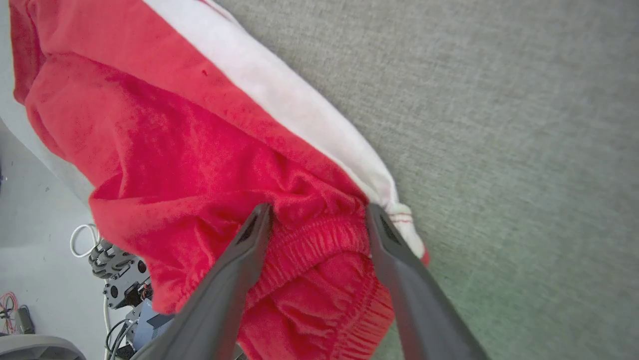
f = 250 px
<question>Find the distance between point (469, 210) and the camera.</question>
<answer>It's about 3.5 inches away.</answer>
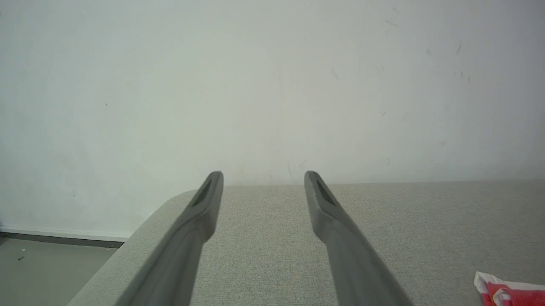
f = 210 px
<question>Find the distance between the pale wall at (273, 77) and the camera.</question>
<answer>It's about 19.9 inches away.</answer>
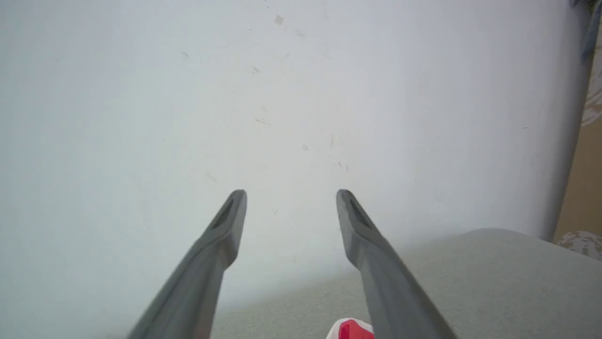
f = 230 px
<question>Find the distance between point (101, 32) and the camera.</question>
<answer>It's about 13.4 inches away.</answer>
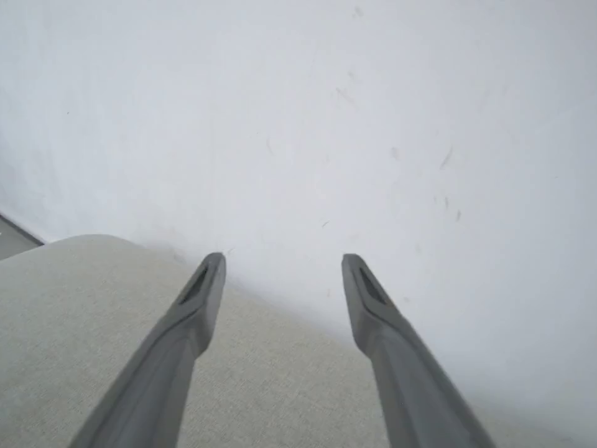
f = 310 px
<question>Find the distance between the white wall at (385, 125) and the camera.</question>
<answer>It's about 15.5 inches away.</answer>
